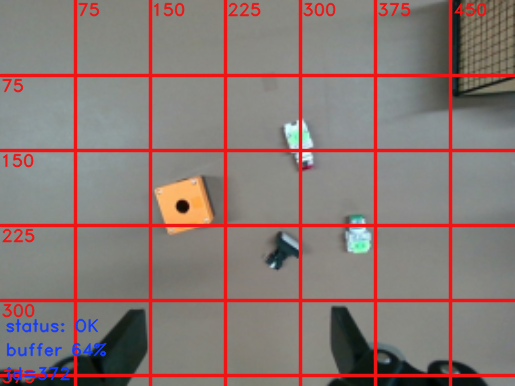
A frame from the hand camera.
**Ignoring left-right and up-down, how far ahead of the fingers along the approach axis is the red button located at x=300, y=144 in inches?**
14.4 inches

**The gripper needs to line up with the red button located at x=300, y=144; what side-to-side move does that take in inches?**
3.0 inches to the right

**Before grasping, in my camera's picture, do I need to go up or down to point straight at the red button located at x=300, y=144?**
up

